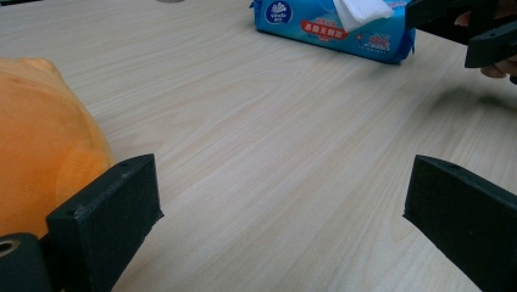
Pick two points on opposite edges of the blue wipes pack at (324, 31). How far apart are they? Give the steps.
True span ≈ 18.7 cm
Opposite edges: (262, 31), (413, 31)
Span in pixels = 413 - 262 = 151 px
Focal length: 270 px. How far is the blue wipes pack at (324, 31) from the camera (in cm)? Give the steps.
Distance from the camera = focal length · true span / span in pixels = 270 · 18.7 / 151 = 33.4 cm
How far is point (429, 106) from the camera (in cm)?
27.5
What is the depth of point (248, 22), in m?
0.392
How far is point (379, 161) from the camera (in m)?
0.212
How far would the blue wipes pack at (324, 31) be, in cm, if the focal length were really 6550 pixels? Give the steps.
Distance from the camera = focal length · true span / span in pixels = 6550 · 18.7 / 151 = 811.2 cm
